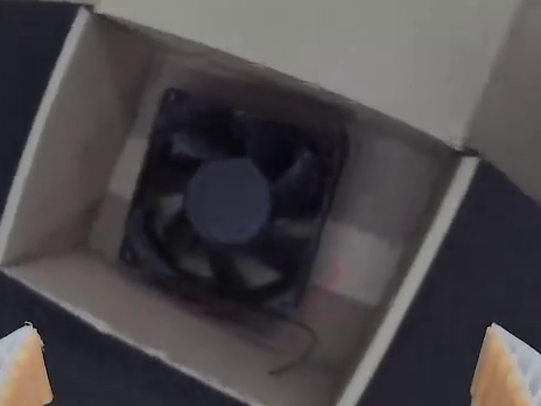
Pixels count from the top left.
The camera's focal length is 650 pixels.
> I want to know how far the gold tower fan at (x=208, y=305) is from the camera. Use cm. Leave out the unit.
not in view
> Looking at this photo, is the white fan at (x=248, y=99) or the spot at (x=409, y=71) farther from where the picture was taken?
no white fan in view
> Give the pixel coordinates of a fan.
(x=231, y=212)
